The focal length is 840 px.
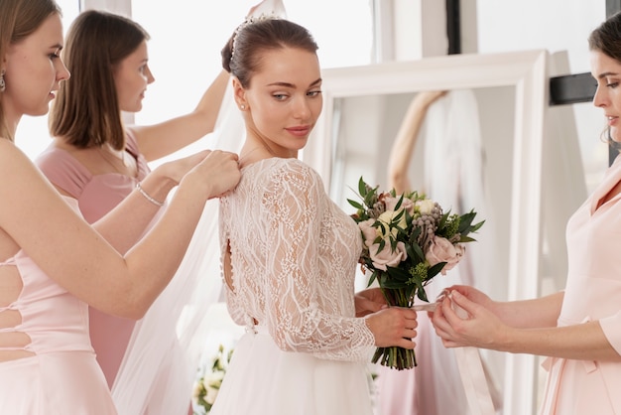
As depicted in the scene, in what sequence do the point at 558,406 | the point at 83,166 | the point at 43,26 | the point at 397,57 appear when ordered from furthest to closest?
the point at 397,57
the point at 83,166
the point at 558,406
the point at 43,26

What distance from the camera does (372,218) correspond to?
222cm

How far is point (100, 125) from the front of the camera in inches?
121

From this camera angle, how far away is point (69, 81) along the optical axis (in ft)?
9.98

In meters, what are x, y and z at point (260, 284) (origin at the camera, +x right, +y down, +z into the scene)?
(-0.12, 0.19, 2.10)

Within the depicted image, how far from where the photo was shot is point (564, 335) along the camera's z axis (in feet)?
6.95

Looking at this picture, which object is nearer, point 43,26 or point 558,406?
point 43,26

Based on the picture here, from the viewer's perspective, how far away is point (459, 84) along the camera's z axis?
3.46m

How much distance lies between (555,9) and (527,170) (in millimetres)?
802

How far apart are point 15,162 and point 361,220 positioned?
0.91 m

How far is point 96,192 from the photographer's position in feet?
10.1

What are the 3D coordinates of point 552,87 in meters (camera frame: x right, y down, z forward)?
(0.96, -0.47, 3.34)

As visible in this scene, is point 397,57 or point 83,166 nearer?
point 83,166

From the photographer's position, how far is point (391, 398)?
335 centimetres

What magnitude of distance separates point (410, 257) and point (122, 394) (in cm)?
116

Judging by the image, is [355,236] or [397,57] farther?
[397,57]

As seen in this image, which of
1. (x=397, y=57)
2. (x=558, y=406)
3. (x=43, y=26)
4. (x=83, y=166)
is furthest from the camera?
(x=397, y=57)

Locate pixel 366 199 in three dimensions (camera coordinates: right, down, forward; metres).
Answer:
(0.15, -0.02, 2.26)

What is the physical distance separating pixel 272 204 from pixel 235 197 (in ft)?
0.49

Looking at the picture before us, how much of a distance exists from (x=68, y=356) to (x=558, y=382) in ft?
4.18

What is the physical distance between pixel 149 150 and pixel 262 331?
5.18 ft

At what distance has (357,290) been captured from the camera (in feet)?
11.4

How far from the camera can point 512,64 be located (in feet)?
11.1
